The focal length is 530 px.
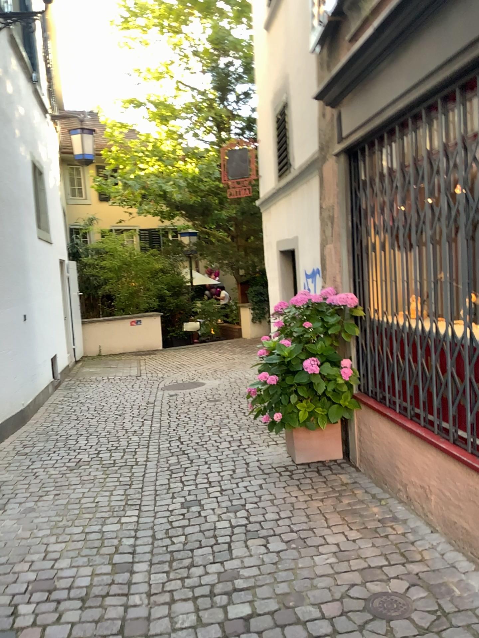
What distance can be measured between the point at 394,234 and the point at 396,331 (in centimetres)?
58

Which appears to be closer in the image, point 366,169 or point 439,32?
point 439,32

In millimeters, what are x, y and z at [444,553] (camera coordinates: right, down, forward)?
(971, 1140, 2504)

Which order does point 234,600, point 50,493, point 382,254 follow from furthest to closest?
point 50,493 > point 382,254 > point 234,600

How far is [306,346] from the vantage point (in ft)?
12.6

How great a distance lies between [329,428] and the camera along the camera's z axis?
3941 millimetres

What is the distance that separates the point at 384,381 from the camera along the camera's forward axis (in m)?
3.39

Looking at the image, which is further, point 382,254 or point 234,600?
point 382,254

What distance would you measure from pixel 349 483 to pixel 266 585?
128cm

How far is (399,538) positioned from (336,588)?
21.7 inches

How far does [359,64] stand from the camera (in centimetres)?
307

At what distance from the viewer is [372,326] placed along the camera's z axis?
3.53 m

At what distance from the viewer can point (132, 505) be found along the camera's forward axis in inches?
136

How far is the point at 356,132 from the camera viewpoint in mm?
3258

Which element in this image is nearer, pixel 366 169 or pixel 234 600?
pixel 234 600

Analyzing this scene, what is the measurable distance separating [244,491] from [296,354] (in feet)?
3.33

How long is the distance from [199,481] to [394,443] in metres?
1.42

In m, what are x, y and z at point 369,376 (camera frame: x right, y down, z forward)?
(0.89, 0.44, 3.60)

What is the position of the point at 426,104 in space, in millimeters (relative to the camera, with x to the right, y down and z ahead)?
(906, -999, 2553)

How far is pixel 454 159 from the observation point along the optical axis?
245 cm

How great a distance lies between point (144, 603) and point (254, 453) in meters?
2.07

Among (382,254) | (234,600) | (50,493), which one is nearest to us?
(234,600)

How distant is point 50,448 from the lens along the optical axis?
4.86 metres
